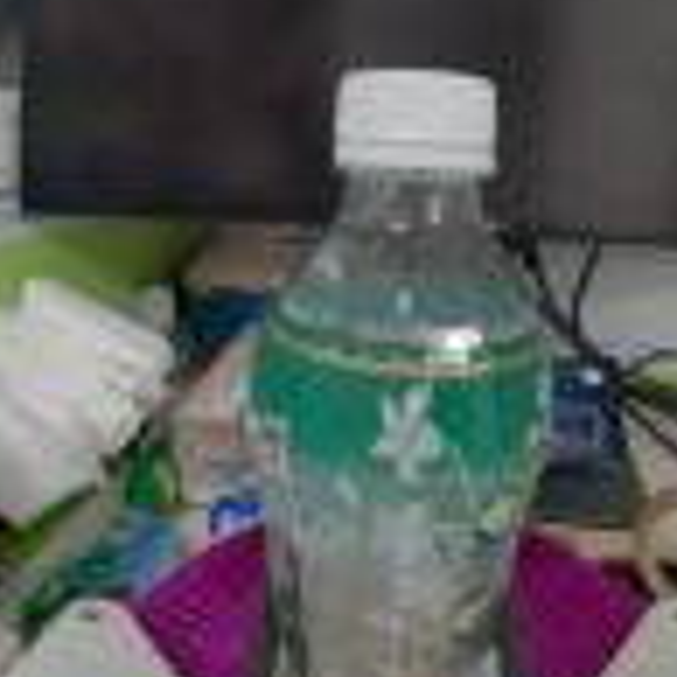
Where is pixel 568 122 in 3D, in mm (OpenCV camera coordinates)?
(136, -127, 328)

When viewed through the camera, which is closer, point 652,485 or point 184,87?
point 184,87

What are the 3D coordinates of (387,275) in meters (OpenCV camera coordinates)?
(0.007, -0.010, 0.094)

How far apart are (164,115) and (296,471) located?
0.274 m

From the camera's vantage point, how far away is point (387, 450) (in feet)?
0.295

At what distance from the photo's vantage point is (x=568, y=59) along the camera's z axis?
1.028 feet

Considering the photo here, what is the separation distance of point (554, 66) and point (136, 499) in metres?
0.330

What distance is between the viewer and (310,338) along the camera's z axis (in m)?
0.094

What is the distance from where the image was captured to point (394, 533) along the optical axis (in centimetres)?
9.6

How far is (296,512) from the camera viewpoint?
3.99 inches

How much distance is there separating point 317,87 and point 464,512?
0.276 m

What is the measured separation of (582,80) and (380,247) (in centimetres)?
29.5

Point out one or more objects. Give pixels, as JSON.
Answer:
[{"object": "clear plastic water bottle", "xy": [408, 443]}]

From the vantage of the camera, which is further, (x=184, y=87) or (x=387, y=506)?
(x=184, y=87)

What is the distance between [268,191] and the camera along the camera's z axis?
13.17 inches

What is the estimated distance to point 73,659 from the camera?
3.32 inches

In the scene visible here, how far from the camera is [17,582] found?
230mm

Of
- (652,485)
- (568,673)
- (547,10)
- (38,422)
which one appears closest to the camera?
(568,673)
